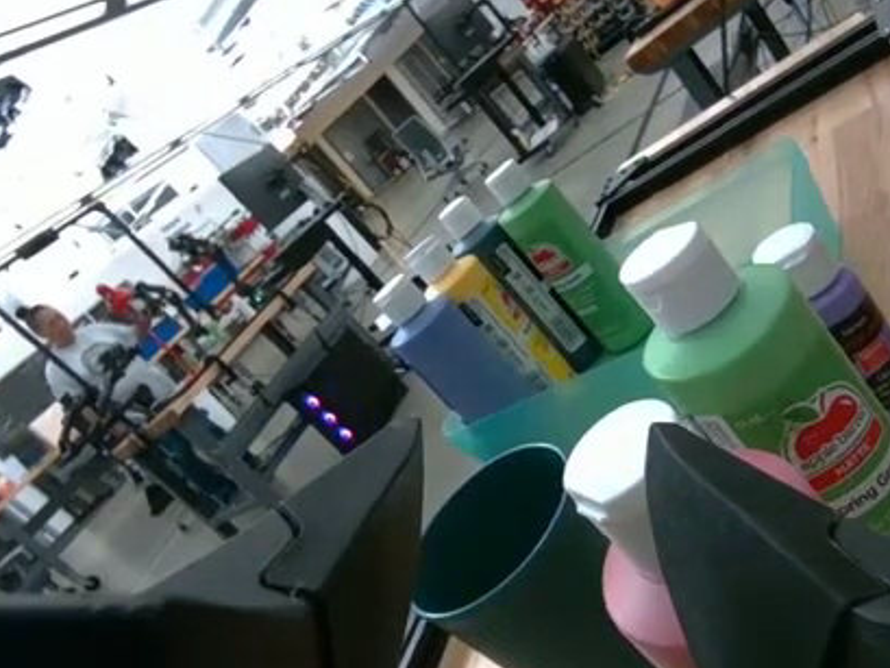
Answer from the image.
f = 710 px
If the arm is centered on the pink bottle at (601, 466) and needs to be centered on the yellow-orange bottle at (458, 279), does it move left or right in the camera view? -> left
If you cut the photo vertically between the pink bottle at (601, 466) and the yellow-orange bottle at (458, 279), would the yellow-orange bottle at (458, 279) be on the right-hand piece? -> no
If the green bottle at (538, 218) were perfectly sharp in this shot, would any blur on the dark cup come from it being in front of the focus or behind the focus? -> in front of the focus
If the dark cup were perfectly sharp in this shot, would any blur on the green bottle at (538, 218) come from it being in front of the focus or behind the focus? -> behind the focus
